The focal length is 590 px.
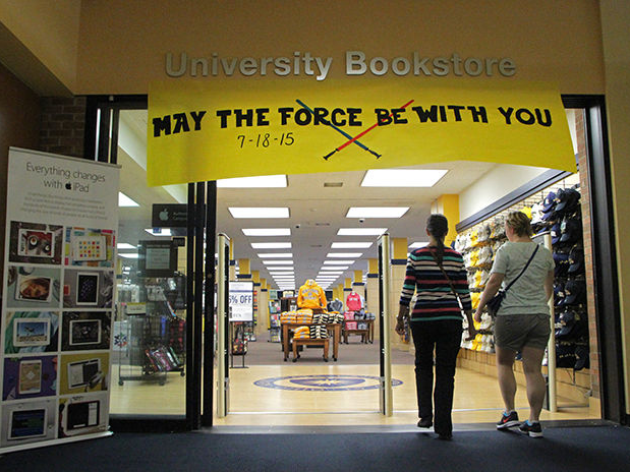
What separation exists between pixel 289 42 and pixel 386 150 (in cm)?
118

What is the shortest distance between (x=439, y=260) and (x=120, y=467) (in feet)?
7.72

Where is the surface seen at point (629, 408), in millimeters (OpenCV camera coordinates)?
(2314, 1269, 4348)

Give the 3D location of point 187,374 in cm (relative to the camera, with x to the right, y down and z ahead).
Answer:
(-96, 105, 445)

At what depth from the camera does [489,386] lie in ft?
23.6

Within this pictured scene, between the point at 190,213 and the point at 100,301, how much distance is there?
960 millimetres

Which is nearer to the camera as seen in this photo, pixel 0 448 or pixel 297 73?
pixel 0 448

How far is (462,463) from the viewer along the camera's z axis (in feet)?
10.8

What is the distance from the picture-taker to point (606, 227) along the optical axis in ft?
15.0

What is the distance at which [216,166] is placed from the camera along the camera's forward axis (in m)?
4.37

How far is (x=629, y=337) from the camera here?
4403mm

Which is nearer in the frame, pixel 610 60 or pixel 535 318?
pixel 535 318

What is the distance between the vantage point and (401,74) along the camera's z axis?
4.61 meters

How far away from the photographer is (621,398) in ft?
14.4

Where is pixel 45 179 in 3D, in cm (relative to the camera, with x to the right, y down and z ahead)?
(-179, -38, 392)

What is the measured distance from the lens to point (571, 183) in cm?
635

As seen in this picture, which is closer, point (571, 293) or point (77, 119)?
point (77, 119)

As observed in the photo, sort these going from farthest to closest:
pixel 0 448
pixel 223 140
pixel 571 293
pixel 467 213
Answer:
pixel 467 213 → pixel 571 293 → pixel 223 140 → pixel 0 448

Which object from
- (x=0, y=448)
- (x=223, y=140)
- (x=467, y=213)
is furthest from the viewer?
(x=467, y=213)

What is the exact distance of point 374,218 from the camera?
13645mm

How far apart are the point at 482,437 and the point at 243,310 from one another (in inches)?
259

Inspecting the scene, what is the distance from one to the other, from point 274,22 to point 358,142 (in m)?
1.22

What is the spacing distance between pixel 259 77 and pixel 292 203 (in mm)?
7158
